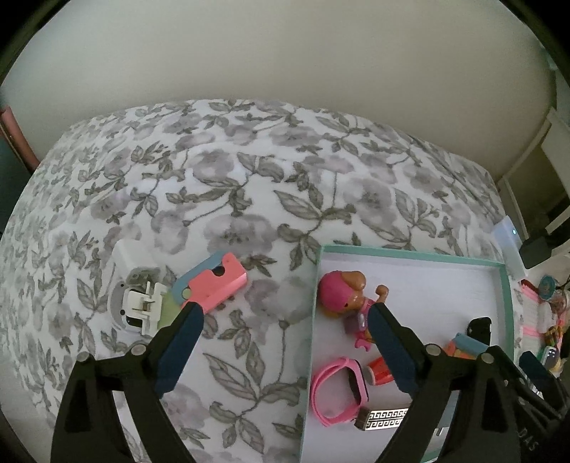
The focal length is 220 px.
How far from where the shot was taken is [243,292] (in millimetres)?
206

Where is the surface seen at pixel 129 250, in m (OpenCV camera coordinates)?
(-0.153, 0.006, 0.178)

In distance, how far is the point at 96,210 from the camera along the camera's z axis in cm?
23.2

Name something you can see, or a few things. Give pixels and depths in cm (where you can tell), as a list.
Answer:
- pink block (219, 282): 18.8 cm
- flowered bedspread (221, 185): 25.9 cm
- tray (507, 303)
- pink watch (338, 390): 16.4 cm
- white charger (137, 308): 15.1 cm

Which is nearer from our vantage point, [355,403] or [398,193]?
[355,403]

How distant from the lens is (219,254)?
0.204m

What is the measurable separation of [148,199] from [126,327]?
0.169 m

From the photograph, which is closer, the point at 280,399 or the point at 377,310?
the point at 377,310

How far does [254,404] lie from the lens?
160 millimetres

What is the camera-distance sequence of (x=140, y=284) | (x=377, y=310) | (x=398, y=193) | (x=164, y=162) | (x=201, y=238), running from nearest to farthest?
1. (x=377, y=310)
2. (x=140, y=284)
3. (x=201, y=238)
4. (x=398, y=193)
5. (x=164, y=162)

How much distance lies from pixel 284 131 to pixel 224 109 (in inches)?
5.48

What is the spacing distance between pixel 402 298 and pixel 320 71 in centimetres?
39.6

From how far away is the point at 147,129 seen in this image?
0.322 m

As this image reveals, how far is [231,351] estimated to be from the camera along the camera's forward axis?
181 mm

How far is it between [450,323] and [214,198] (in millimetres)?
320

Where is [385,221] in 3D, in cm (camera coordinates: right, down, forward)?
(12.3, -2.9, 24.6)

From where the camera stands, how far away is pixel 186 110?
13.48 inches

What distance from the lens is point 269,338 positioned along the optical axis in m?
0.188
